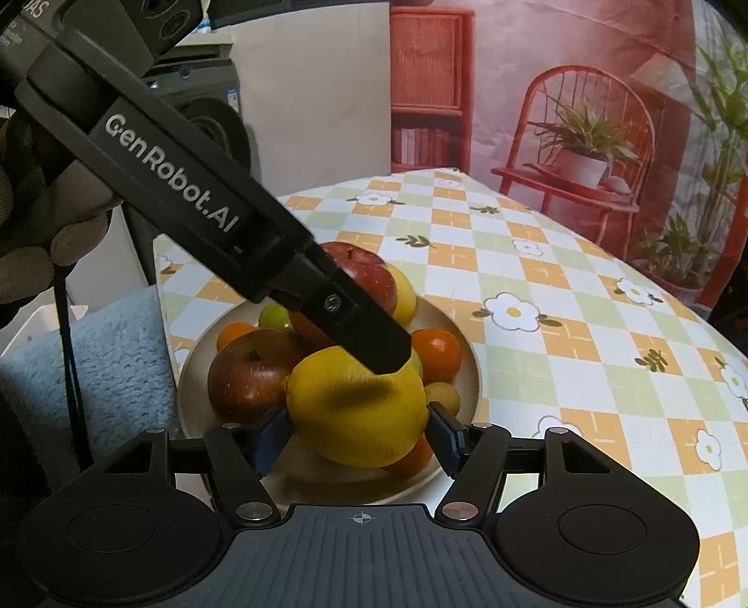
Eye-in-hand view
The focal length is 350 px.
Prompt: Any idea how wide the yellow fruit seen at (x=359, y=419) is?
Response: around 54 millimeters

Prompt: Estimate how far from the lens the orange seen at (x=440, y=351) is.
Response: around 214 millimeters

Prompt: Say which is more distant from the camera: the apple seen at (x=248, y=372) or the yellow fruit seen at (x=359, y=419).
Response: the apple

